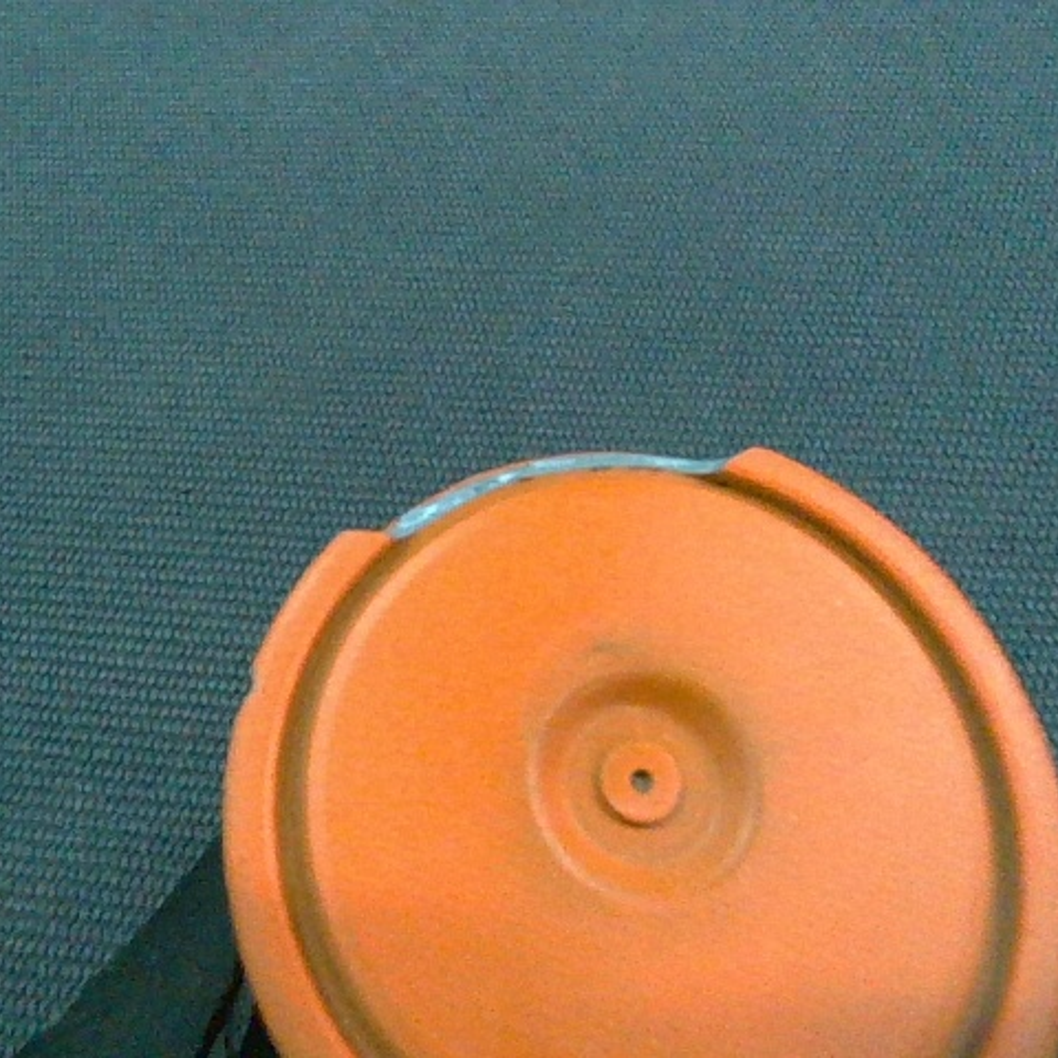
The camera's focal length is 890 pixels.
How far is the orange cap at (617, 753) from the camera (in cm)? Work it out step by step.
True span: about 5.8 cm
Endpoints: (230, 753), (1048, 753)
Span in pixels = 1048 - 230 = 818 px
Depth = focal length * true span / span in pixels = 890 * 5.8 / 818 = 6.3 cm
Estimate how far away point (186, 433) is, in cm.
14.8
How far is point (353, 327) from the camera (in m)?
0.157
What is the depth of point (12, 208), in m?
0.173
